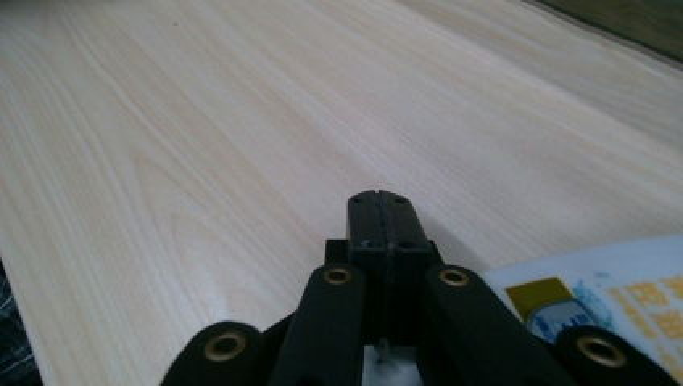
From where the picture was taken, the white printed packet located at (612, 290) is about 0.103 m away.
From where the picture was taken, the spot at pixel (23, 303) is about 0.140 m away.
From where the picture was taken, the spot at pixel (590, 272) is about 0.107 m away.
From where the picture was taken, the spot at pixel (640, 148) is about 0.121 m away.
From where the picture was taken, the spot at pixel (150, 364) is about 0.119 m away.
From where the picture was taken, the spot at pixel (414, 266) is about 0.074 m away.
